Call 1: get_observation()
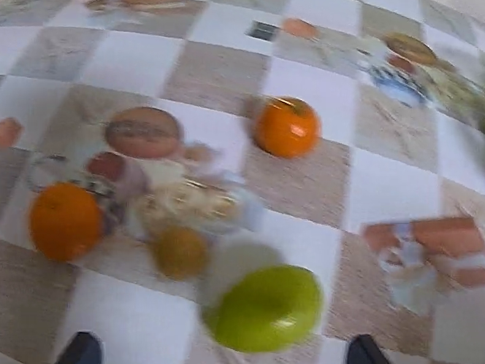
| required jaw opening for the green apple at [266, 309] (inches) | 1.5 |
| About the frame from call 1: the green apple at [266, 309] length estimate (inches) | 2.1 |
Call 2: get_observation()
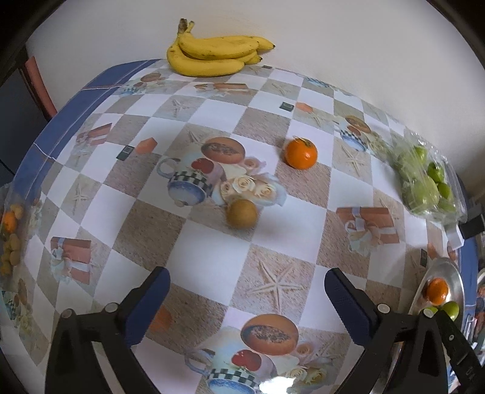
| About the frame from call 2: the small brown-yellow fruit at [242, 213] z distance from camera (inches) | 6.2 |
